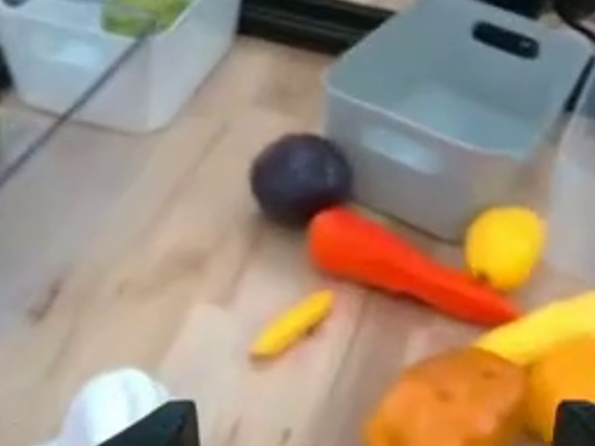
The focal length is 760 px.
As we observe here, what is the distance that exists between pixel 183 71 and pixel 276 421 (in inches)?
12.02

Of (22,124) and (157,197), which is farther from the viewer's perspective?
(22,124)

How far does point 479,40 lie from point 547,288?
0.762 feet

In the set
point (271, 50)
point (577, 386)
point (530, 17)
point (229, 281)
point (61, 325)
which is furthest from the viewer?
point (271, 50)

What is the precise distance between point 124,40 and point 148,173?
0.091 m

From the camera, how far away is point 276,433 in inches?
15.43

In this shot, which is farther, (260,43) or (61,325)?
(260,43)

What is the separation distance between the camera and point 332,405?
0.408 m

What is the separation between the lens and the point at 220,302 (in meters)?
0.460

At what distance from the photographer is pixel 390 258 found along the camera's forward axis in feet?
1.513

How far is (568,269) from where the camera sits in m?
0.501

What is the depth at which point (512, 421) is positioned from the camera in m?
0.359

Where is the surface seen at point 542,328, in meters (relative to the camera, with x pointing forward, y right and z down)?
(0.420, 0.138, 0.059)

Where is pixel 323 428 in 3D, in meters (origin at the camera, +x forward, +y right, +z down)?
(0.397, 0.014, 0.110)

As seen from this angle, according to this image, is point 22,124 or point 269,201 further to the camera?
point 22,124

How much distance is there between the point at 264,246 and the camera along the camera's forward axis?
50.2 centimetres

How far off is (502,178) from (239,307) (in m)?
0.183

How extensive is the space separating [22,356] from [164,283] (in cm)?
9.5

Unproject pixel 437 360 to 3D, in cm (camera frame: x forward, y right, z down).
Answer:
(37.1, 7.0, 6.9)

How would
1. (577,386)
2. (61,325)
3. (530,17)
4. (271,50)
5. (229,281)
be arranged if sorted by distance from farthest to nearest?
(271,50)
(530,17)
(229,281)
(61,325)
(577,386)

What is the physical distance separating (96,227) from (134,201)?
0.035 m

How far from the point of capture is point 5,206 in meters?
0.384

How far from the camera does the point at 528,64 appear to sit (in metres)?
0.613
